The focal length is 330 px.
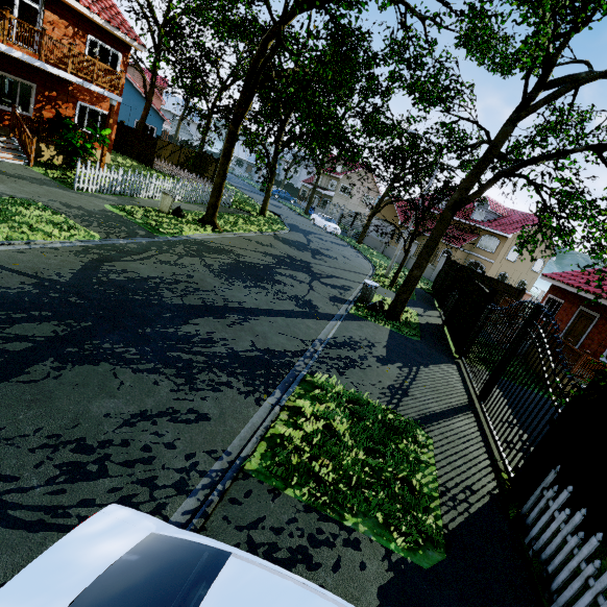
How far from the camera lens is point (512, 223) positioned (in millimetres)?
34837

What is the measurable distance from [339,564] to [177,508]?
1852 millimetres

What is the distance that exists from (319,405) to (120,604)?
14.2ft

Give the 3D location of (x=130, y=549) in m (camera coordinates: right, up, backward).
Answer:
(-1.13, -1.61, -2.28)

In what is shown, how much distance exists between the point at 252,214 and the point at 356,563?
24.6 meters

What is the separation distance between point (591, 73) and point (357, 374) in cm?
1332

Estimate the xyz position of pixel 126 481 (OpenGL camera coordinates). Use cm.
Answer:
(-193, -194, -376)

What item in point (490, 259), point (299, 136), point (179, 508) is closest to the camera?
point (179, 508)

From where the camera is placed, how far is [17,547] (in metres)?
2.94

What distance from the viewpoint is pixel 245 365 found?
21.8 ft

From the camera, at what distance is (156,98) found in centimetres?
4803

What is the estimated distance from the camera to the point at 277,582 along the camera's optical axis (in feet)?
6.62

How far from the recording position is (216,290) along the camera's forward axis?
9.50 metres

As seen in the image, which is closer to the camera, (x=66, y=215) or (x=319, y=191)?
(x=66, y=215)

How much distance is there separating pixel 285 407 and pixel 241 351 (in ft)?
5.51

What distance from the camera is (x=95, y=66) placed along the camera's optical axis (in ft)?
45.9

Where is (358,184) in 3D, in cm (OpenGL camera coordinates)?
(871, 1892, -5193)

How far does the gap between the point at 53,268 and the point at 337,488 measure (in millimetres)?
7232

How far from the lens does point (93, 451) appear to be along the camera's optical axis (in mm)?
3940

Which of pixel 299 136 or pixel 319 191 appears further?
pixel 319 191

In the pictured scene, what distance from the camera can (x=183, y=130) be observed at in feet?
215

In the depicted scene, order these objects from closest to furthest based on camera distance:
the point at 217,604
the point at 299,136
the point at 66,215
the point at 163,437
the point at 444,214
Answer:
1. the point at 217,604
2. the point at 163,437
3. the point at 66,215
4. the point at 444,214
5. the point at 299,136

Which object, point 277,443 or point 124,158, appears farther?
point 124,158
